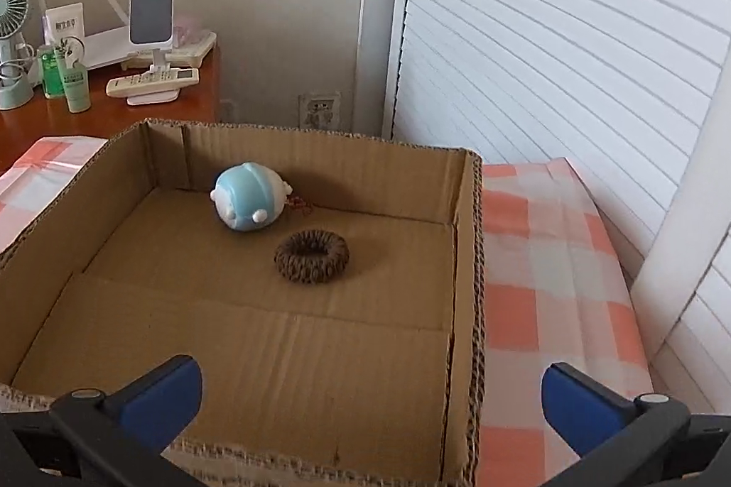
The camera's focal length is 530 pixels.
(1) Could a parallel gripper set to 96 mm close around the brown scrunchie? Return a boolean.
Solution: True
